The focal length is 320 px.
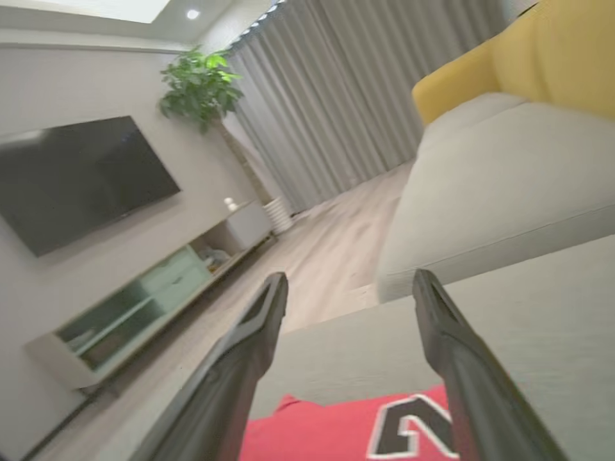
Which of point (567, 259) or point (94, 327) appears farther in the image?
point (94, 327)

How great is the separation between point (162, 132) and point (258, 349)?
3.382 m

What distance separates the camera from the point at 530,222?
443 millimetres

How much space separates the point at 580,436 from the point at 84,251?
8.525 feet

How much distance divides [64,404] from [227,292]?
1.156 metres

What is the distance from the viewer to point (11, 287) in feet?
6.050

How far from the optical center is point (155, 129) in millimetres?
3038

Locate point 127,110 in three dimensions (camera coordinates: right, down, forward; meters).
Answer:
(-1.497, -0.999, 2.883)

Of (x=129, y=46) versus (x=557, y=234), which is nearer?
(x=557, y=234)

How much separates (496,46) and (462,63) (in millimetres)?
397

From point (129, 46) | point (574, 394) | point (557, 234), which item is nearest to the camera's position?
point (574, 394)

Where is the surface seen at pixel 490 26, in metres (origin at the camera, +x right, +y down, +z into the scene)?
(1.658, -1.865, 2.779)

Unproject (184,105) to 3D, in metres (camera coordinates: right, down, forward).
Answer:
(-1.160, -1.185, 3.259)

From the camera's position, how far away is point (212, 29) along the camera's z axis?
3784mm

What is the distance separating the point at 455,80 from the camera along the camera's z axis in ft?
7.617

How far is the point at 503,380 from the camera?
5.9 centimetres

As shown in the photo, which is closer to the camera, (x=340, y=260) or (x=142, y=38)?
(x=340, y=260)

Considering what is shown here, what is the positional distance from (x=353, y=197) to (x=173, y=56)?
2361 mm

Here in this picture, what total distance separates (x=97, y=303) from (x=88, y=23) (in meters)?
2.305

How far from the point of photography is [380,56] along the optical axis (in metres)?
3.246

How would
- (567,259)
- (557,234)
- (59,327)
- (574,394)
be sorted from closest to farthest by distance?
(574,394)
(567,259)
(557,234)
(59,327)

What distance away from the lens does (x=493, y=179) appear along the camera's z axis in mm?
603

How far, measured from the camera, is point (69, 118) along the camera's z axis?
247.9 cm
